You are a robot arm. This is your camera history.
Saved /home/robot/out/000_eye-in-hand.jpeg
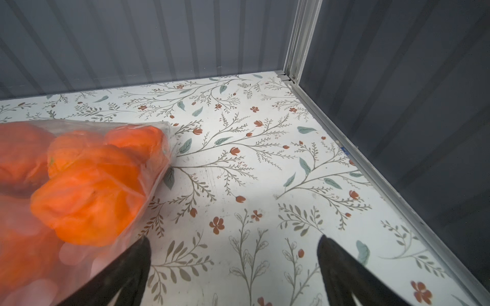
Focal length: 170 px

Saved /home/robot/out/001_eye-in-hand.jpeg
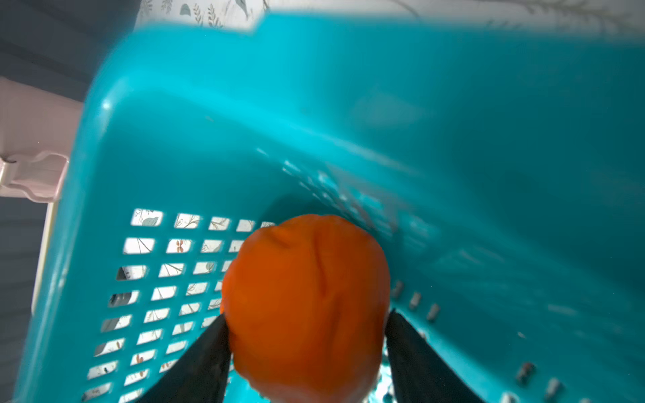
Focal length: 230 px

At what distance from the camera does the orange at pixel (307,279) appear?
3 inches
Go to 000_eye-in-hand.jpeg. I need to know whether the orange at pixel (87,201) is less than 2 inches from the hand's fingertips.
no
